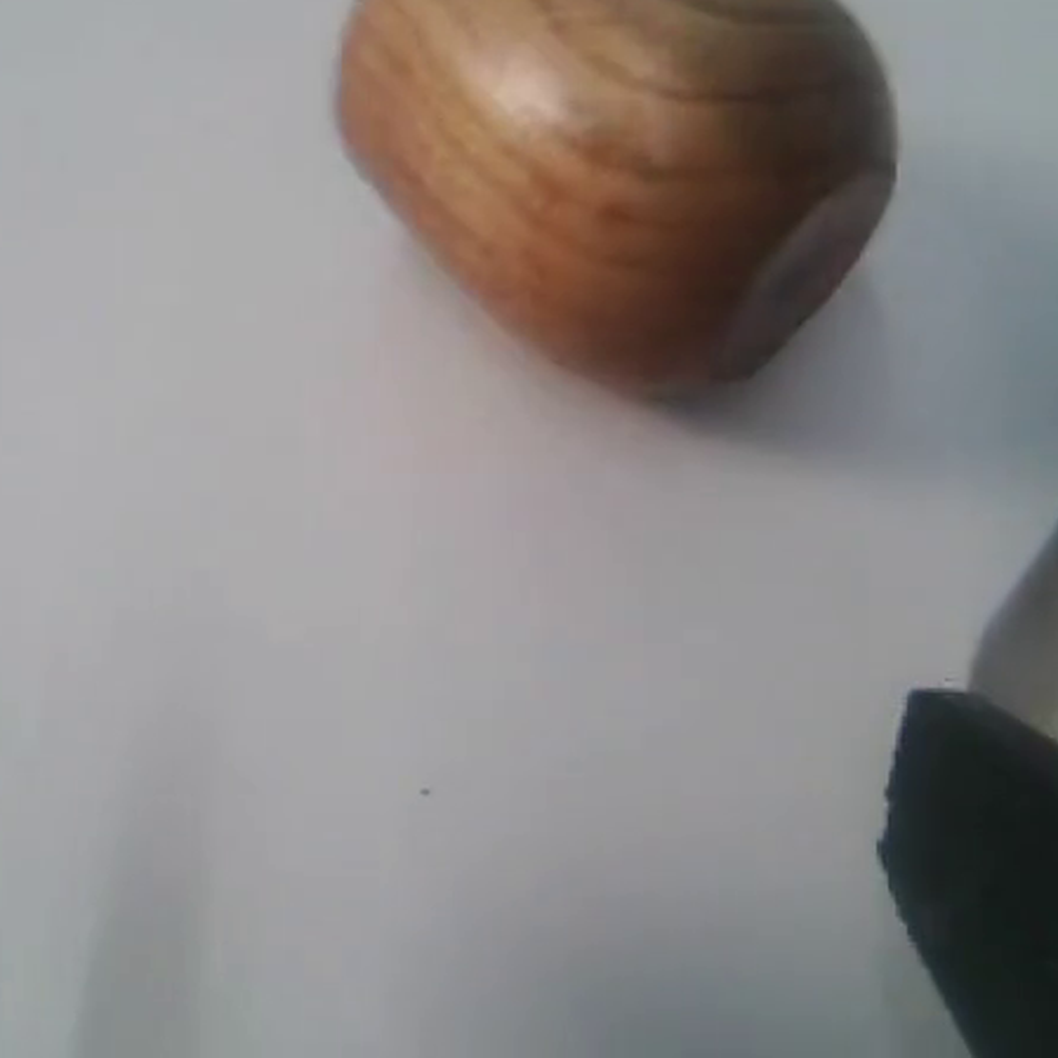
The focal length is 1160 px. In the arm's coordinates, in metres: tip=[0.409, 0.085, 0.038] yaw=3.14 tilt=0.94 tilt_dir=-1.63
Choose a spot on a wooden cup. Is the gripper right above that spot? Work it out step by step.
Wooden cup: pixel (620, 137)
Going straight down, the gripper lands at: (396, 873)
Gap right in the picture ≈ 0.026 m
Gap up in the picture ≈ 0.082 m
Picture right, in the arm's axes = (cos(yaw), sin(yaw)) = (cos(3.14), sin(3.14)) = (-1.000, 0.002)
Picture up, in the arm's axes = (-sin(yaw), cos(yaw)) = (-0.002, -1.000)
Move = gap right · picture right + gap up · picture up = 0.026 · (-1.000, 0.002) + 0.082 · (-0.002, -1.000) = (-0.026, -0.082) m
Target = tip + move = (0.409, 0.085) + (-0.026, -0.082) = (0.383, 0.003) m
Distance to move = √((-0.026)² + (-0.082)²) = 0.086 m
Lined up (within 0.02 m)? 0.086 ≥ 0.02, so no
